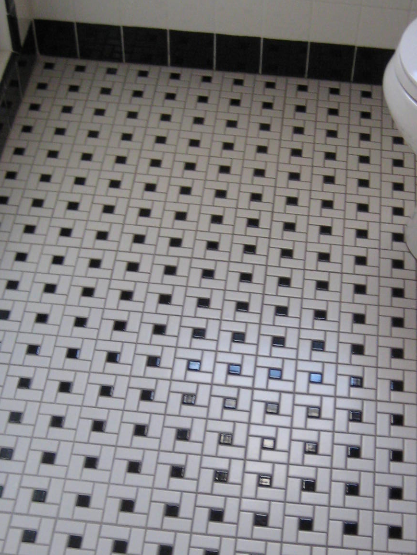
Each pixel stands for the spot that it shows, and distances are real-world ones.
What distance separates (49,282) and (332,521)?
69cm

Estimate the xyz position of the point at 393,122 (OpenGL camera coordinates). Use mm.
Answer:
(400, 334, -2151)

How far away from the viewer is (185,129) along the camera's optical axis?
212 centimetres

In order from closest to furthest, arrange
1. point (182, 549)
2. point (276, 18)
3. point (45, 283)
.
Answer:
point (182, 549), point (45, 283), point (276, 18)

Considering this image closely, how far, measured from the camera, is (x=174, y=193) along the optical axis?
1990 mm

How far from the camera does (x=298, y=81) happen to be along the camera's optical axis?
224 centimetres

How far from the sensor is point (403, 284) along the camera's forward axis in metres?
1.84

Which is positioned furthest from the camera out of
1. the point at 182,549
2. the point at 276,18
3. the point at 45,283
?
the point at 276,18

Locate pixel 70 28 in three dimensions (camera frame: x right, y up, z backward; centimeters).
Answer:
(-30, 55, -223)

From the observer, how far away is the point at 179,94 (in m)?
2.20

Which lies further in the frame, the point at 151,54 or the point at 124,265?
the point at 151,54

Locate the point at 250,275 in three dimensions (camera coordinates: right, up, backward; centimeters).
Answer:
(8, 0, -185)

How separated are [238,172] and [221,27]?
1.20ft

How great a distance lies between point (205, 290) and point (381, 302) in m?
0.32

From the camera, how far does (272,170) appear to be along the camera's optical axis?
6.69 ft

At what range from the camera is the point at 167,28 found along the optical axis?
2.21 meters

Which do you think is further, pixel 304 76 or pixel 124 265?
pixel 304 76

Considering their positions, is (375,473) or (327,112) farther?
(327,112)

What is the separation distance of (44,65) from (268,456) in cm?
112

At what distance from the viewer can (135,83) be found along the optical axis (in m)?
2.23

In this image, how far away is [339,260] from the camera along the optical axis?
1.88 meters

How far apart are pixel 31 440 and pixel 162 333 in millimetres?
302

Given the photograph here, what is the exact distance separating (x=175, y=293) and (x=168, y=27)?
27.5 inches
